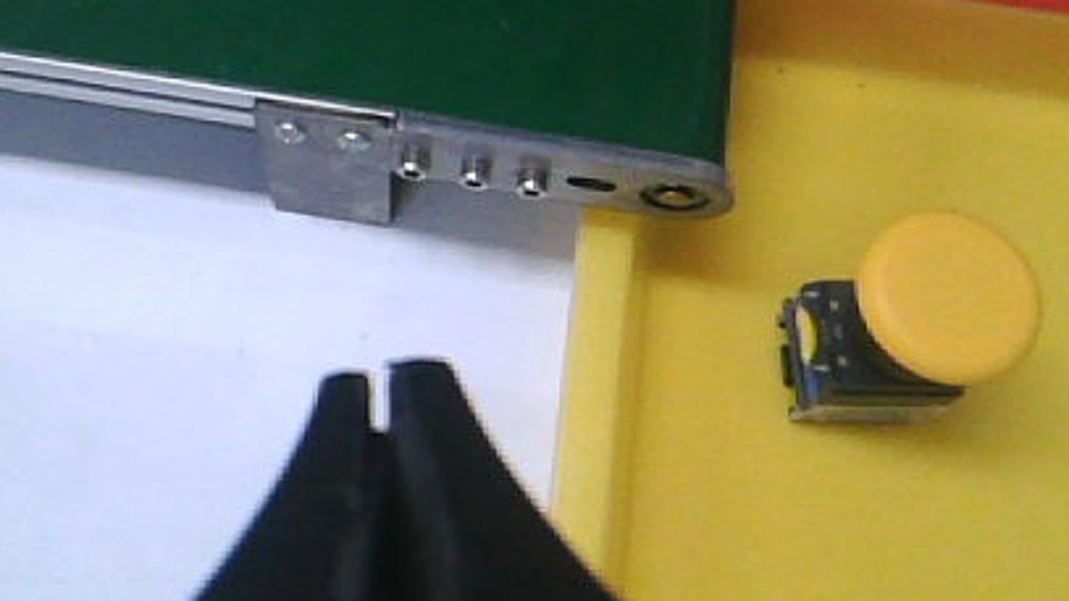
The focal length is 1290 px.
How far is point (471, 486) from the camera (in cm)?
9.0
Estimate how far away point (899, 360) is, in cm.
27.3
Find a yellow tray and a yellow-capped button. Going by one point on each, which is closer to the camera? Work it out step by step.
Yellow tray: at (981, 591), depth: about 32.4 cm
Yellow-capped button: at (946, 292), depth: about 27.5 cm
Depths: 27.5 < 32.4
Closer to the camera: yellow-capped button
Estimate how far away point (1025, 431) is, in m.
0.34
